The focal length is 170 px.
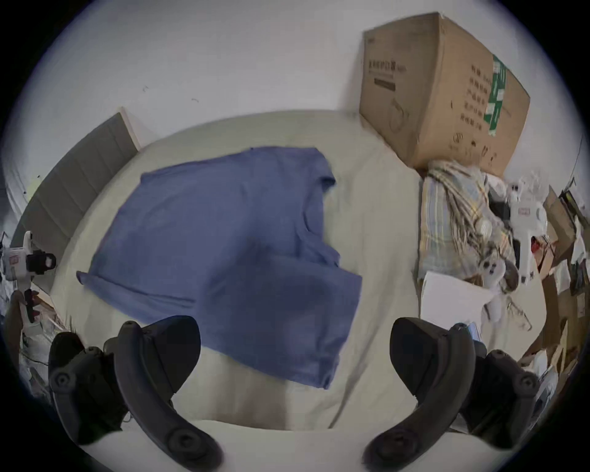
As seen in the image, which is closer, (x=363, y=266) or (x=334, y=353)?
(x=334, y=353)

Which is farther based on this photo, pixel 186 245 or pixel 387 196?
pixel 387 196

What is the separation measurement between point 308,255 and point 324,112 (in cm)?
83.5

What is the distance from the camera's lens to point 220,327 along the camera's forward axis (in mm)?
203

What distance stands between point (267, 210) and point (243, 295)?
0.544 feet

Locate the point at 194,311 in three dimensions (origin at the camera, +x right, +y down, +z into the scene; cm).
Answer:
(-15.0, 11.1, 21.7)

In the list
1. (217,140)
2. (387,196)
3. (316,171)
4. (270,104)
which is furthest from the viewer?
(270,104)

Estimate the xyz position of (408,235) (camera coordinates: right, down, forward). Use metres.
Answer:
(0.211, -0.002, 0.280)

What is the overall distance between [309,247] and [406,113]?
1.685 feet

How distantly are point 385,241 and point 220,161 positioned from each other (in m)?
0.484

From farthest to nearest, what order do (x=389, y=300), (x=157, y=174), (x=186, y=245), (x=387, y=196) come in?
(x=157, y=174) → (x=387, y=196) → (x=186, y=245) → (x=389, y=300)

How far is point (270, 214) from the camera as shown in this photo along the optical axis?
32.2 centimetres

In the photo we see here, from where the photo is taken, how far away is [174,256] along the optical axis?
27.6cm

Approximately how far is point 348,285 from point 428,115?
47.8cm

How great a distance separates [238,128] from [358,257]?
2.348 feet

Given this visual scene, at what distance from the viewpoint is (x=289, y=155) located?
44.9 cm

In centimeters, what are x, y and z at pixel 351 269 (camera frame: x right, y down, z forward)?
(8.5, 4.9, 25.1)

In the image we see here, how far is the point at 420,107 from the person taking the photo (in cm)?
30.3

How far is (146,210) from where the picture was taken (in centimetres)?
36.4

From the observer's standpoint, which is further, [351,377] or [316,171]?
[316,171]

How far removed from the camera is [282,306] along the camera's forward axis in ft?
0.718

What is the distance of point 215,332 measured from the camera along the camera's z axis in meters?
0.198

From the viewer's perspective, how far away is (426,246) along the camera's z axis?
256 mm
